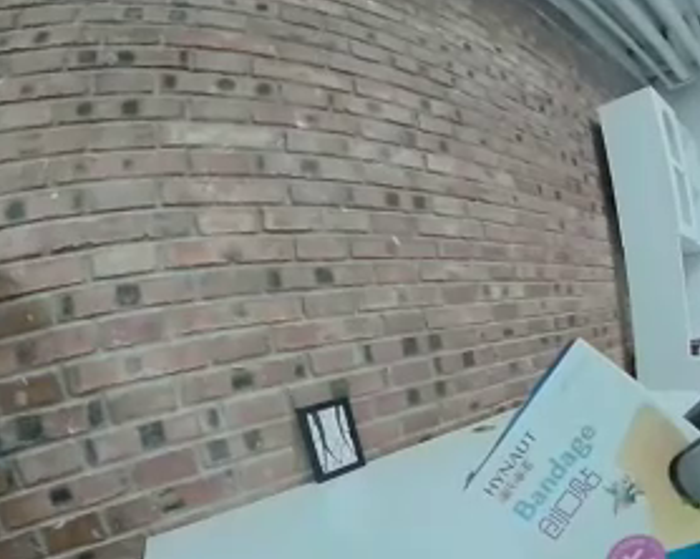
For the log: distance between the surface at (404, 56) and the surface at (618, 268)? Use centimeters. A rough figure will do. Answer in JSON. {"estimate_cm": 122}
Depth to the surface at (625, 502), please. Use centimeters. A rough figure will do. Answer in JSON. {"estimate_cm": 11}
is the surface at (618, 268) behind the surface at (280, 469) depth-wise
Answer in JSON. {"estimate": true}
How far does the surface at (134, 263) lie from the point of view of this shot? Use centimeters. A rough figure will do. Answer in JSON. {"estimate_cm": 69}
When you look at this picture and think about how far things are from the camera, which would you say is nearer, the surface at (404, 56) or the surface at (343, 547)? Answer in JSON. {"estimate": "surface at (343, 547)"}
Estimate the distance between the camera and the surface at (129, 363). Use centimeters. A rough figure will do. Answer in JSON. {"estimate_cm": 64}
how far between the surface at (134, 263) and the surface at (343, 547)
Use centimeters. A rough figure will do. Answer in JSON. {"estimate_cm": 58}
